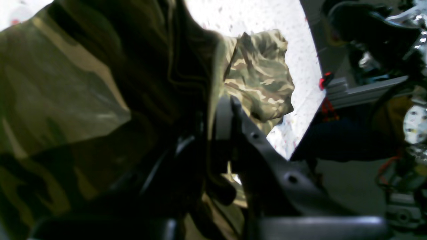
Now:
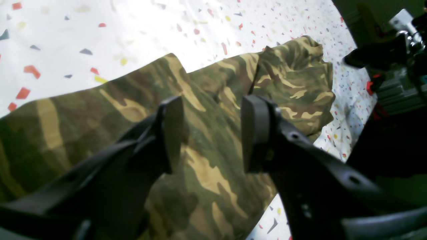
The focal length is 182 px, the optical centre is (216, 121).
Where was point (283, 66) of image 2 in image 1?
[256, 53]
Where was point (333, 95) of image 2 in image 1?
[293, 88]
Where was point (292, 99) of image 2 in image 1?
[261, 85]
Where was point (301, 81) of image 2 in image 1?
[270, 70]
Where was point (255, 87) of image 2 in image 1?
[231, 68]
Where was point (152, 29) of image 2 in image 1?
out of view
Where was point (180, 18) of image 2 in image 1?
out of view
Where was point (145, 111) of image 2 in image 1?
hidden
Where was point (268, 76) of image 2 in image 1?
[243, 61]
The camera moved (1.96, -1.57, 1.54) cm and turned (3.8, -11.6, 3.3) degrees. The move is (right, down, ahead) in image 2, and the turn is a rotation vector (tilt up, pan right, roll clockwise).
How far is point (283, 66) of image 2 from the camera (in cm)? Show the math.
In image 1: (256, 53)
Lens distortion: small
Corrected for the turn = (256, 53) rotated by (-3.8, 11.6, -3.3) degrees = (292, 59)
Disparity in x = 292 - 283 = 9 px, too small to triangulate
Depth ≈ 30.0 cm
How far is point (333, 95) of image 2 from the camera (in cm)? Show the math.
In image 1: (293, 88)
Lens distortion: small
Corrected for the turn = (293, 88) rotated by (-3.8, 11.6, -3.3) degrees = (338, 91)
Disparity in x = 338 - 333 = 5 px, too small to triangulate
Depth ≈ 35.2 cm
